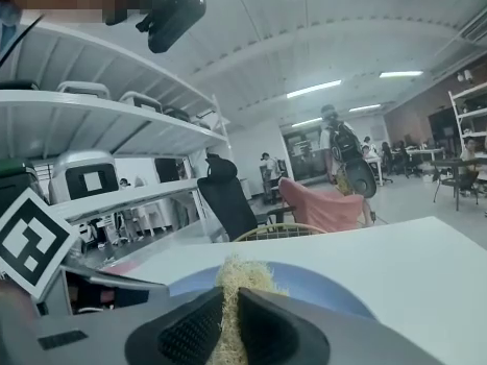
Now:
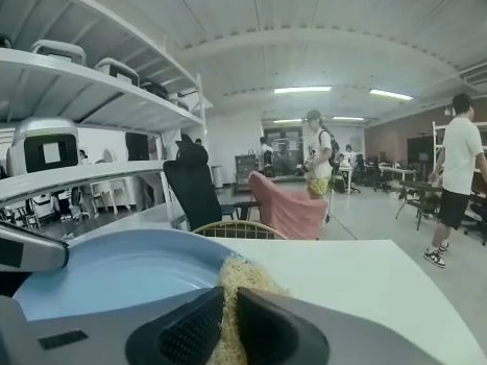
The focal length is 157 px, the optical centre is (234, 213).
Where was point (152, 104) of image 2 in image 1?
[176, 128]
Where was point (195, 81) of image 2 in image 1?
[211, 101]
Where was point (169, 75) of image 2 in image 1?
[187, 99]
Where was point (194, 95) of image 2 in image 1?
[211, 115]
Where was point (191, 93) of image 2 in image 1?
[207, 113]
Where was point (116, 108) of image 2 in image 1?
[144, 137]
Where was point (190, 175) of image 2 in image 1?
[222, 190]
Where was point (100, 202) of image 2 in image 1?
[137, 227]
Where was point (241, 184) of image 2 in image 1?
[269, 193]
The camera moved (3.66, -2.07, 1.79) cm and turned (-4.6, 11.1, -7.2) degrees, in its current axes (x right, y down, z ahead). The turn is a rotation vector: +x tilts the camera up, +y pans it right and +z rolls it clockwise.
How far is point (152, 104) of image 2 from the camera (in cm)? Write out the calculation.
Same point in image 1: (176, 128)
Lens distortion: too large to triangulate
Depth by eye: about 84.9 cm
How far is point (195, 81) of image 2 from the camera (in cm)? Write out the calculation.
Same point in image 1: (211, 101)
Lens distortion: too large to triangulate
Depth by eye: about 131.5 cm
